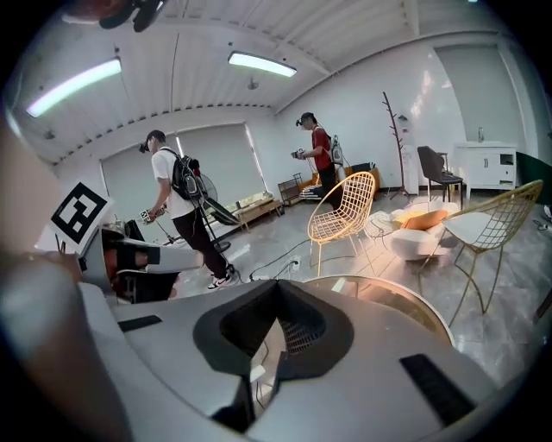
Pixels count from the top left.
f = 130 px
Q: is the surface at (382, 133) closer than 1.1 m to the camera
A: Nope.
Q: nearer the camera? the surface at (279, 263) or the surface at (386, 233)
Use a full sentence.
A: Between the surface at (279, 263) and the surface at (386, 233), the lens is nearest to the surface at (386, 233).
Q: What distance is the surface at (320, 130) from the camera at? Roughly is fine. Use a full sentence.
A: Looking through the camera, the surface at (320, 130) is about 1.6 m away.
